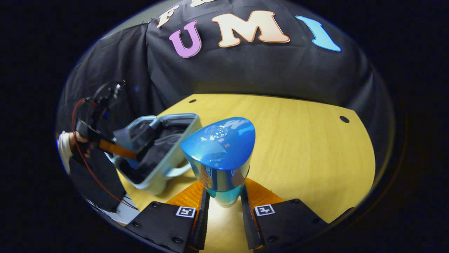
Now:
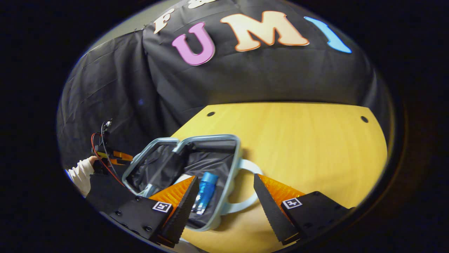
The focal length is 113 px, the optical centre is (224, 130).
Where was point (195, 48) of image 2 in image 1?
[186, 43]
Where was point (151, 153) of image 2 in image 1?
[134, 129]
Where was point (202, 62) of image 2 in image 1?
[191, 55]
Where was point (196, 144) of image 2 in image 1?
[168, 121]
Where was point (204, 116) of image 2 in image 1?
[186, 102]
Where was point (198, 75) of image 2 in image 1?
[186, 66]
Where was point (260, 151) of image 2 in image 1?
hidden
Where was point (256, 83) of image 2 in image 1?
[235, 76]
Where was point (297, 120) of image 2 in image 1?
[264, 110]
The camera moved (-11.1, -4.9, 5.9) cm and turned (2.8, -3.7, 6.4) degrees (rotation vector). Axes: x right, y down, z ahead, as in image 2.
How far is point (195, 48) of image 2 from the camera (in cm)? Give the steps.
Same point in image 1: (186, 43)
Lens distortion: too large to triangulate
Depth by eye: about 48.8 cm
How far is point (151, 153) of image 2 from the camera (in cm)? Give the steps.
Same point in image 1: (134, 129)
Lens distortion: too large to triangulate
Depth by eye: about 42.8 cm
